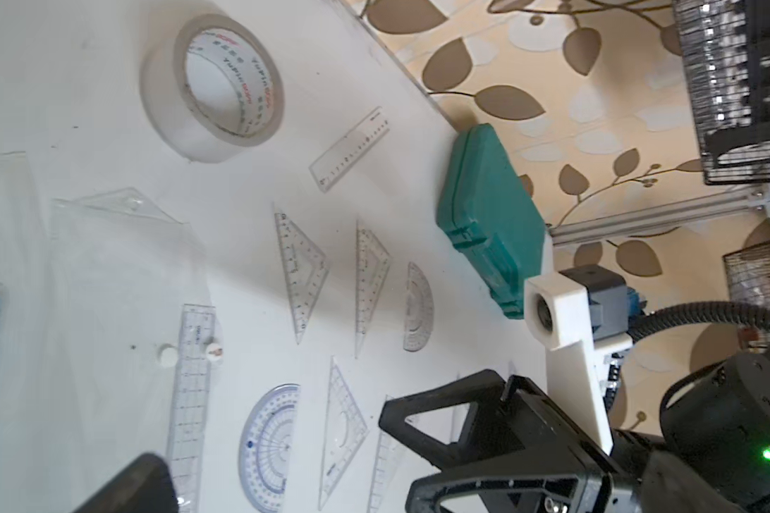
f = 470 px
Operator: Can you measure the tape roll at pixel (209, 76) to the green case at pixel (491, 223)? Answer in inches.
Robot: 16 in
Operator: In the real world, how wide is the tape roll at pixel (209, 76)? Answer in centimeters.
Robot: 10 cm
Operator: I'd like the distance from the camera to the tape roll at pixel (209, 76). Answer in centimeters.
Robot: 39 cm
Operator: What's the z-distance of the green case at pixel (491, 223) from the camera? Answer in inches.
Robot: 26 in
